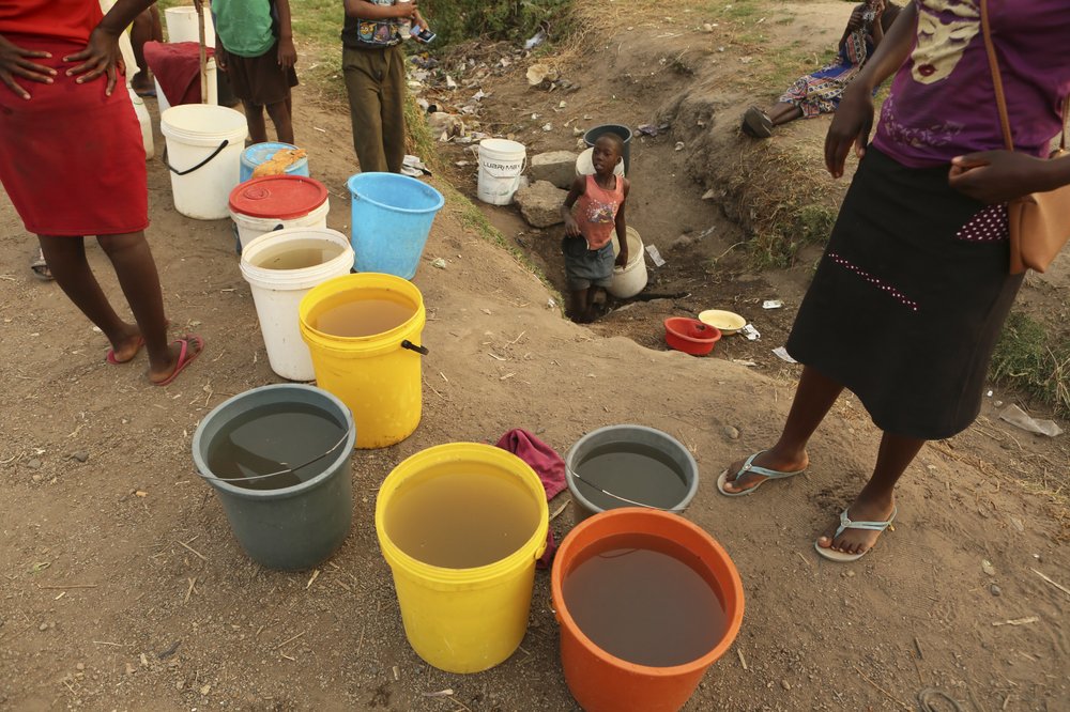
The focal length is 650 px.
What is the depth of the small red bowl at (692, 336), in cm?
429.3
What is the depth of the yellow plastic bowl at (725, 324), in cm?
459.4
